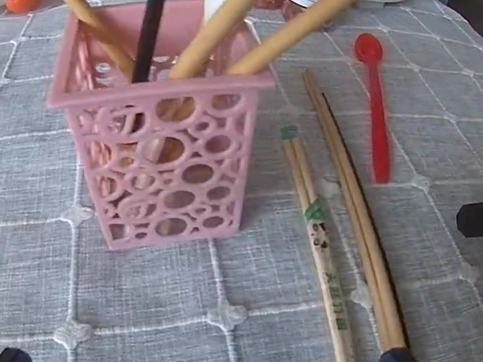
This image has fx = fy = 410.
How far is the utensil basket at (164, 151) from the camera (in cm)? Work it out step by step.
Actual size ≈ 6.7 cm
Opposite edges: (72, 133), (256, 111)
Size in the image = √((256 - 72)² + (133 - 111)²) = 185 px
Distance = focal length × actual size / size in the image = 410 × 6.7 / 185 = 14.8 cm
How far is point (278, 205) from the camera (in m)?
0.222
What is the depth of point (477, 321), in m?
0.181
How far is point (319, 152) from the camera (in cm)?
24.6
